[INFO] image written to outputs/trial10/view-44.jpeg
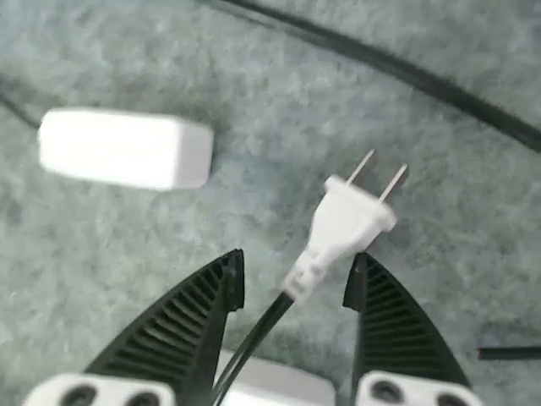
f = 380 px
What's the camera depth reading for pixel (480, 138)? I'd estimate 124 mm.
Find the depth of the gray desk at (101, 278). About 151 mm from the camera.
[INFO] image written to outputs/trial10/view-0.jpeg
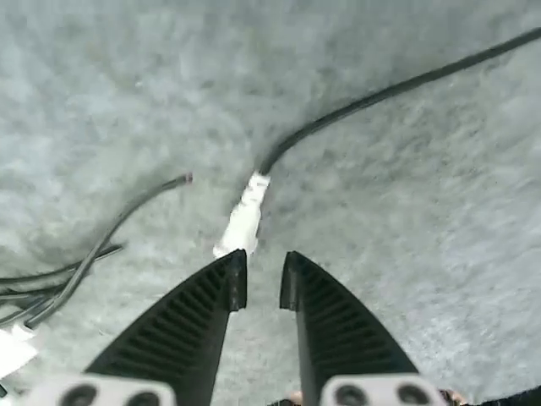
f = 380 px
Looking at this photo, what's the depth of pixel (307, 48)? Depth: 137 mm.
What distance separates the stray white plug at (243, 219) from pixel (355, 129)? Close to 63 mm.
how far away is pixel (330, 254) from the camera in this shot Estimated at 191 mm.
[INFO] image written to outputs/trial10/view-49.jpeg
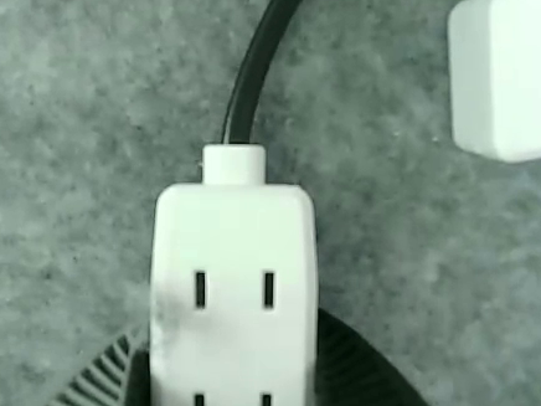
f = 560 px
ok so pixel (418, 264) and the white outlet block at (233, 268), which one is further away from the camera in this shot The farther one is pixel (418, 264).
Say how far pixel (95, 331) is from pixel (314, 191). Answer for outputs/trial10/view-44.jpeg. roughly 104 mm
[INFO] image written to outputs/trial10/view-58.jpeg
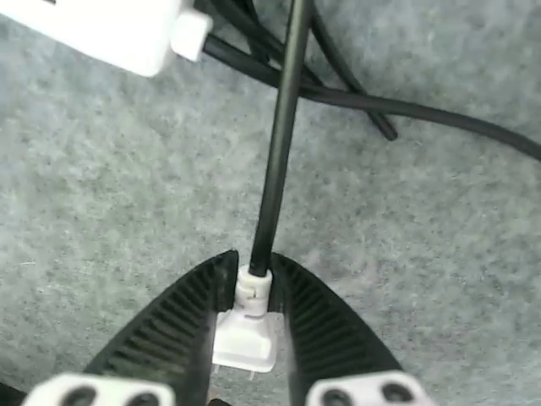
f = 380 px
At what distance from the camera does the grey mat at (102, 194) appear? The grey mat at (102, 194) sits about 140 mm away.
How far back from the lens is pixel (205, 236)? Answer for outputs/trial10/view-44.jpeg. 143 mm, roughly.
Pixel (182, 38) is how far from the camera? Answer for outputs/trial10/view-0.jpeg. 135 mm, roughly.
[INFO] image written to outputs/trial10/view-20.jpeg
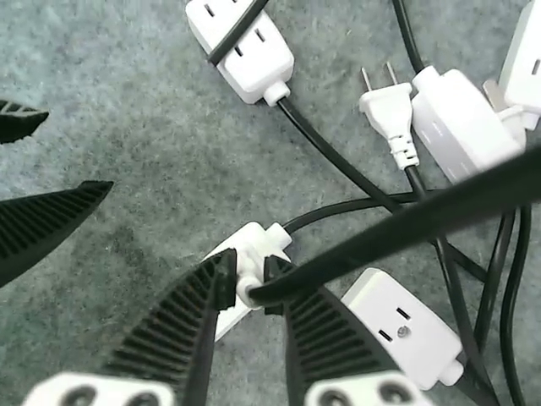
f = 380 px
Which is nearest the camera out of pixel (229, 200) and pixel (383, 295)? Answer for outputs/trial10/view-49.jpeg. Pixel (229, 200) is closest.
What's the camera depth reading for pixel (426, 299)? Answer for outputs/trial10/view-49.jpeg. Its depth is about 133 mm.
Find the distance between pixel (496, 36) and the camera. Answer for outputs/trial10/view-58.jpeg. Its depth is about 106 mm.
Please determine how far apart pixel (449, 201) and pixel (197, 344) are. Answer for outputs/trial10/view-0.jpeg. Straight line: 132 mm.
